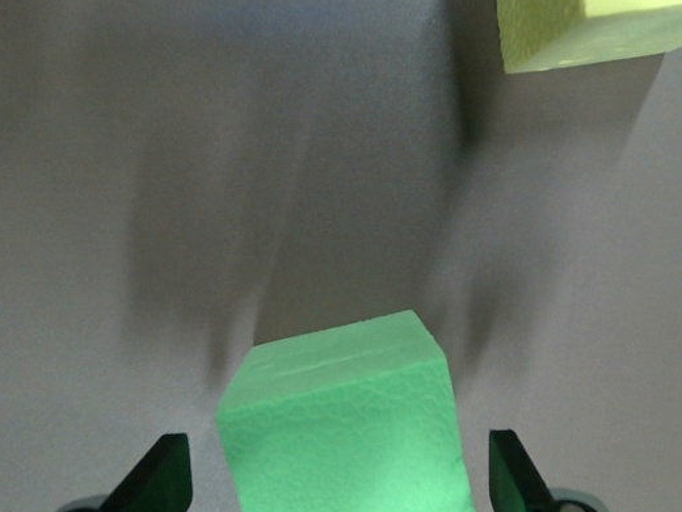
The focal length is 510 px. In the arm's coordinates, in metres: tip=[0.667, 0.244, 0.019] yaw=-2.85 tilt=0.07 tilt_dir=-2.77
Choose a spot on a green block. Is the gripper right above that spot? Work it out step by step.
Green block: at (337, 422)
Where the gripper would land: (340, 437)
Offset right in the picture ≈ -0.001 m
Offset up in the picture ≈ 0.021 m
Picture right, in the arm's axes = (cos(yaw), sin(yaw)) = (cos(-2.85), sin(-2.85)) = (-0.958, -0.287)
Picture up, in the arm's axes = (-sin(yaw), cos(yaw)) = (0.287, -0.958)
Move = offset right * picture right + offset up * picture up = -0.001 * (-0.958, -0.287) + 0.021 * (0.287, -0.958) = (0.007, -0.020) m
Target = tip + move = (0.667, 0.244) + (0.007, -0.020) = (0.674, 0.224) m
Length of the move = sqrt(0.007^2 + (-0.020)^2) = 0.021 m
Lined up (within 0.02 m)? 0.021 >= 0.02, so no
